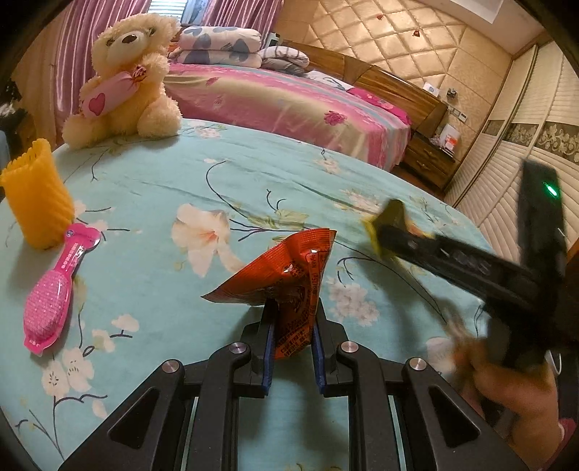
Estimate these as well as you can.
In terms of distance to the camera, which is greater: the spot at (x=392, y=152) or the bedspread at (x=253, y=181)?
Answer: The spot at (x=392, y=152).
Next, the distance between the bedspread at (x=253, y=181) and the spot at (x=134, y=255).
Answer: Roughly 13.3 centimeters.
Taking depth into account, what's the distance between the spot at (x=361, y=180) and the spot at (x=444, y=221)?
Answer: Roughly 16.3 centimeters.
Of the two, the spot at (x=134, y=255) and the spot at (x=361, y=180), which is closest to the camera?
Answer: The spot at (x=134, y=255).
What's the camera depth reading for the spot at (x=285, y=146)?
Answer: Roughly 29.6 centimeters.
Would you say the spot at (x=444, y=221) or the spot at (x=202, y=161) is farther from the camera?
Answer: The spot at (x=444, y=221).
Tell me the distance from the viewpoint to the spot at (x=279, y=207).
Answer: Roughly 20.0 centimeters.
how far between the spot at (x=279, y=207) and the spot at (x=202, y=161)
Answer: Roughly 10.5 centimeters.
